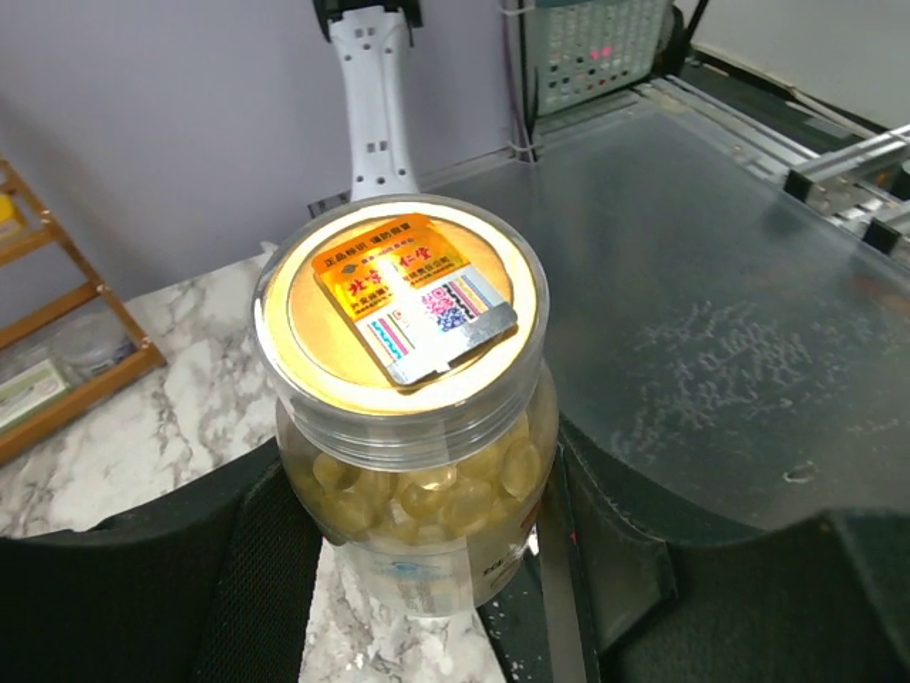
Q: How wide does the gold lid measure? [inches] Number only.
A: 1.3
